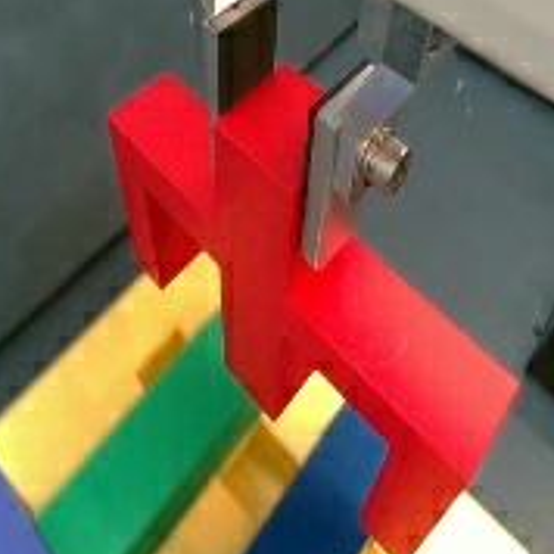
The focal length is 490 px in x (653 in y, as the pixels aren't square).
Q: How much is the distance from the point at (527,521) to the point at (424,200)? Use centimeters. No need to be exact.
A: 20 cm.
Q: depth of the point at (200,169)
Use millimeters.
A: 175 mm.
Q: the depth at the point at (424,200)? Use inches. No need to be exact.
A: 17 in.
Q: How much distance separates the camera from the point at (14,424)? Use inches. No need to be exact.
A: 10 in.
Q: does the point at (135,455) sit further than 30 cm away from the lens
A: No.
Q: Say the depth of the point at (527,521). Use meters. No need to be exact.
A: 0.30 m.
